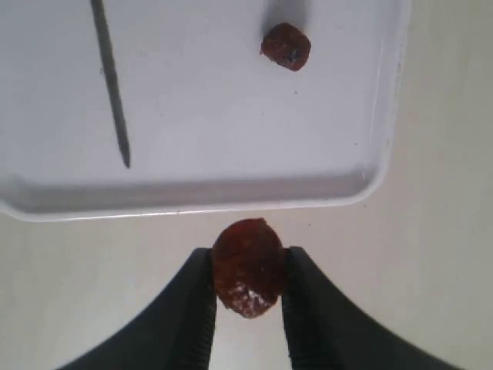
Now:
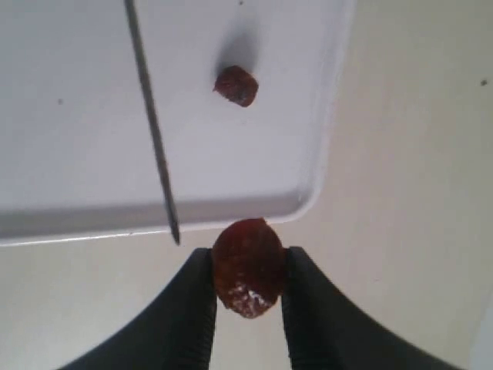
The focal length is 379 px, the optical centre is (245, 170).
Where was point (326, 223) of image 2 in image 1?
[393, 207]
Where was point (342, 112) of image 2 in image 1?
[411, 76]
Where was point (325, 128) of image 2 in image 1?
[391, 94]
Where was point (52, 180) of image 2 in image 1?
[95, 157]
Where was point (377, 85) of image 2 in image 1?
[455, 41]
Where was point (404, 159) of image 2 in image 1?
[489, 131]
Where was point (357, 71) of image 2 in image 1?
[430, 25]
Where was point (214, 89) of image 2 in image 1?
[260, 52]
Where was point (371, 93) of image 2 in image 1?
[447, 51]
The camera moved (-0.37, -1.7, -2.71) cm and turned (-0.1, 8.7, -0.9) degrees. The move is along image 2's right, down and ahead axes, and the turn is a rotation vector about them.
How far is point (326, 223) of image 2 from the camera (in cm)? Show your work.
Same point in image 1: (393, 207)
Lens distortion: small
With the camera's turn undone = (393, 207) rotated by (0.1, -8.7, 0.9) degrees = (329, 206)
Parallax in y = 206 - 223 = -17 px
Pixels from centre = 206 - 170 = 36 px
Depth = (focal length * move down - pixels from centre * move ahead) / parallax = (379 * (-1.7) - 36 * (-2.71)) / (-17) = (-644.3 - (-97.56)) / (-17) = -546.74 / (-17) = 32.2 cm
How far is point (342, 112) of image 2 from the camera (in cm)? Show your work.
Same point in image 1: (411, 76)
Lens distortion: small
With the camera's turn undone = (411, 76) rotated by (0.1, -8.7, 0.9) degrees = (348, 82)
Parallax in y = 82 - 112 = -30 px
Pixels from centre = 82 - 170 = -88 px
Depth = (focal length * move down - pixels from centre * move ahead) / parallax = (379 * (-1.7) - (-88) * (-2.71)) / (-30) = (-644.3 - 238.48) / (-30) = -882.78 / (-30) = 29.4 cm
